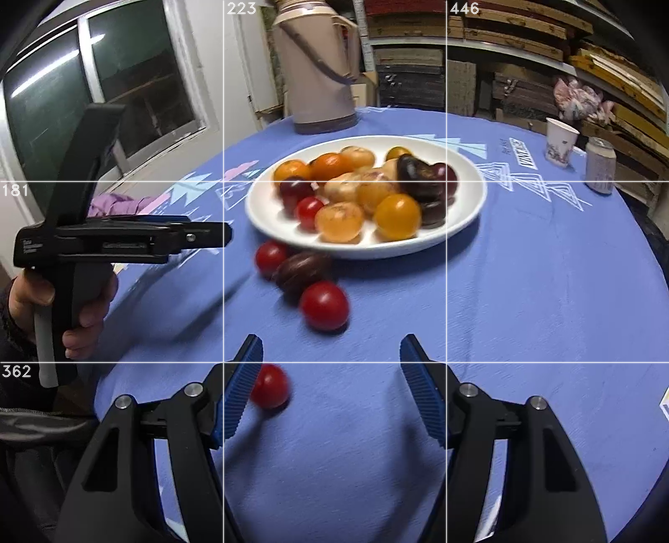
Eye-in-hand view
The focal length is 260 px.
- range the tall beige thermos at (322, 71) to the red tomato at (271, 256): 17.9 inches
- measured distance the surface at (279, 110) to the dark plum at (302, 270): 70.7 inches
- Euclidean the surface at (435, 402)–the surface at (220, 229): 6.6 inches
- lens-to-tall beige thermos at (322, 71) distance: 16.0 inches
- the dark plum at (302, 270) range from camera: 6.6 inches
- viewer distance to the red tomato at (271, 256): 7.9 inches
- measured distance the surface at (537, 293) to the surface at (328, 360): 6.8 inches
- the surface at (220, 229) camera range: 6.7 inches
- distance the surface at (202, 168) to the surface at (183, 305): 15.7 inches
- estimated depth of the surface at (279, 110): 59.2 inches
